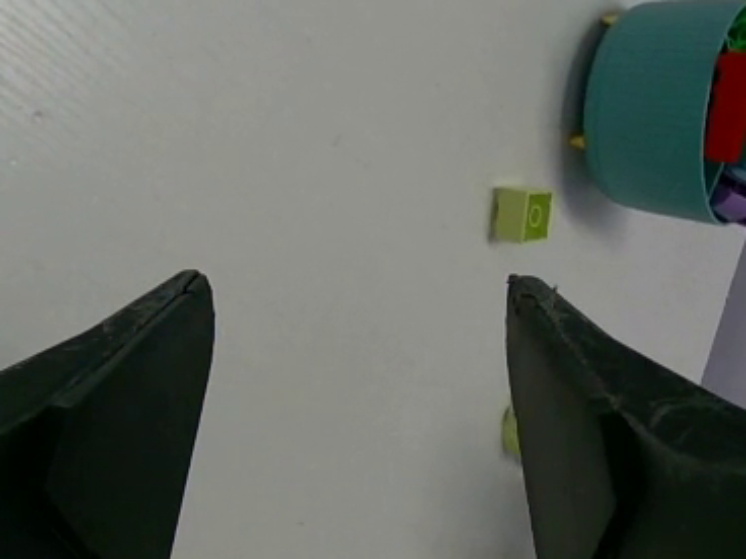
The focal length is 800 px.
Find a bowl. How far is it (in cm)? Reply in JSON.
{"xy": [665, 114], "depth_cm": 47.9}
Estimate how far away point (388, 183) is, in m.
0.403
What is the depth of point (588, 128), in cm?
52.1
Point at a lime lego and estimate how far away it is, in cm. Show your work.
Position in the image: (521, 211)
Edges: (518, 244), (522, 187)
Size in the image = sqrt((522 - 518)^2 + (244 - 187)^2) = 57 px
Real size ≈ 3.4 cm
Distance = focal length * real size / size in the image = 800 * 3.4 / 57 = 47.7 cm
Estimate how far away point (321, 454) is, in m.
0.397
